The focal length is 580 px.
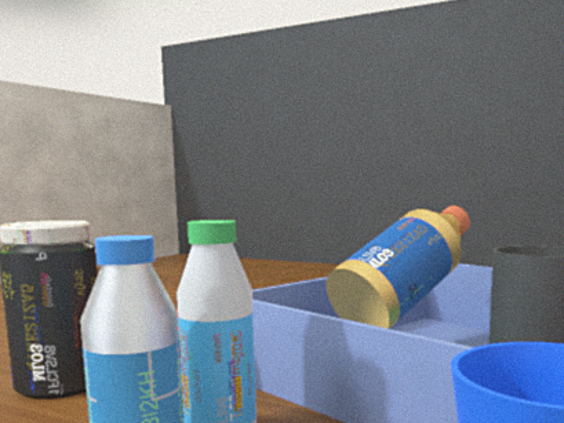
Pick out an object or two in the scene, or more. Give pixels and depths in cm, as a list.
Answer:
- bottle (397,267): 47.8 cm

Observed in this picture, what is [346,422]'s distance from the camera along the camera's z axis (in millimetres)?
403

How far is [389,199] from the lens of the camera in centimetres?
114.2

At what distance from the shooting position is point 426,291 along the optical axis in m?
0.502

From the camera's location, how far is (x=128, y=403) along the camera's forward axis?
303 millimetres

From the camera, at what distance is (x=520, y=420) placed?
0.679 feet

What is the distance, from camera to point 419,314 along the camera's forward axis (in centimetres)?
69.5

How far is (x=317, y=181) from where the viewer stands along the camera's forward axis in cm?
122.8

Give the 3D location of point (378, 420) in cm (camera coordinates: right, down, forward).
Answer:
(6.6, 14.3, 38.0)

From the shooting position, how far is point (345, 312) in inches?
19.95

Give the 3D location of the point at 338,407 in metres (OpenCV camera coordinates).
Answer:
(0.041, 0.142, 0.409)
